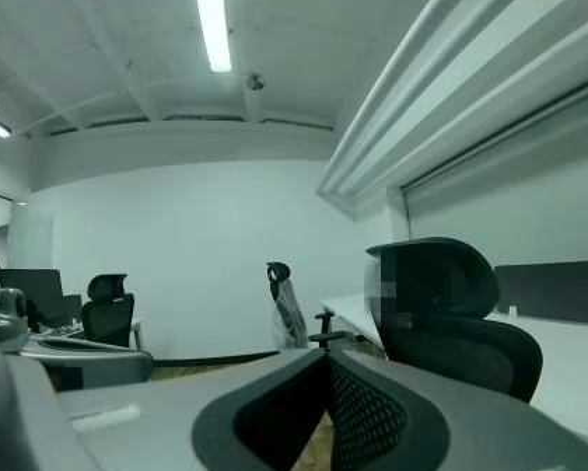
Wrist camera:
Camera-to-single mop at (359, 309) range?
I can't see the single mop here.
At which pixel can you see a chair, and how far away, in m?
(459, 316), 0.3 m
what is distance of the surface at (291, 189) to the camera
2.6 m
